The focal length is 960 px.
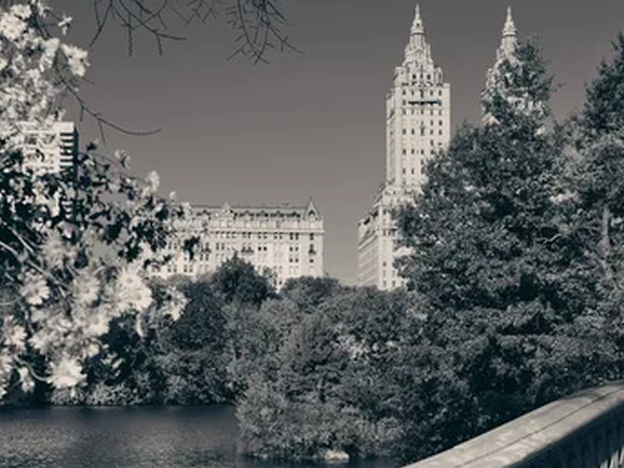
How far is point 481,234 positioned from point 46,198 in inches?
1196

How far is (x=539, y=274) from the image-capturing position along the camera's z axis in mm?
31382

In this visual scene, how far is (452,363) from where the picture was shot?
106ft

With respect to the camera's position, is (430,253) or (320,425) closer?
(430,253)

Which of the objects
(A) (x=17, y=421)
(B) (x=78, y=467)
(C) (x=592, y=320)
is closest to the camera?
(C) (x=592, y=320)

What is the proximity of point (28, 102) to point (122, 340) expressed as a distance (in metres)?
0.64

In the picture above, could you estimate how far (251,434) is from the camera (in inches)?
1859

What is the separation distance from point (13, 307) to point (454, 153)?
110 ft

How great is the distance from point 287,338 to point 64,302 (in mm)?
46938

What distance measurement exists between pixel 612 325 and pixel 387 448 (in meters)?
18.2

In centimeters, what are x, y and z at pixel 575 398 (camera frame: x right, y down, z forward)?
(184, 115, 684)

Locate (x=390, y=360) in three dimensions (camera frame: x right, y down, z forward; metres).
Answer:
(2.99, 4.80, 36.68)

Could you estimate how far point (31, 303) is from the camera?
1916 mm

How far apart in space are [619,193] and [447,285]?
20.4 feet

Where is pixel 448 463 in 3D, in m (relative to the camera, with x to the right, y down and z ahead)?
(0.59, 0.99, 4.16)

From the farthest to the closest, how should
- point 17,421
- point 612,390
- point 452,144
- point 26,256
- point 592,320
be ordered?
point 17,421 > point 452,144 > point 592,320 > point 612,390 > point 26,256

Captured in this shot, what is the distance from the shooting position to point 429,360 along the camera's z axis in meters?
33.3

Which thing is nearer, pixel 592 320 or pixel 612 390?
pixel 612 390

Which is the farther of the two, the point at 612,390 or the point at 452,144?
the point at 452,144

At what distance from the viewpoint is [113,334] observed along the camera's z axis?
6.68ft

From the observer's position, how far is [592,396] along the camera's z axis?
7.01 meters

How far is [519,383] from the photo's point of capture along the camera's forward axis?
33.5m

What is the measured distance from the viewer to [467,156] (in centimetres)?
3389
